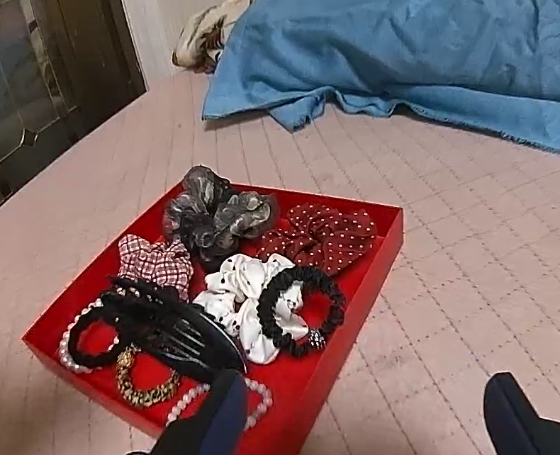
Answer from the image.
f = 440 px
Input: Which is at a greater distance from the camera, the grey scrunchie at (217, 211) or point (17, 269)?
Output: point (17, 269)
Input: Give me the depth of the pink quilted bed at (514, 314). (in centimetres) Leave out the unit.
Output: 27.0
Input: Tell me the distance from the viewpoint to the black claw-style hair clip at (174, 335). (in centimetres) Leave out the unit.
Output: 27.1
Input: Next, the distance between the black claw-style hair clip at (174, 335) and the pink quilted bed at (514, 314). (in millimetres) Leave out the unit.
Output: 234
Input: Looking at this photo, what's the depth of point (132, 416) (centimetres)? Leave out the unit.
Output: 23.9
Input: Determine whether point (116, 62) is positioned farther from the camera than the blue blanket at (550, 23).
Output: yes
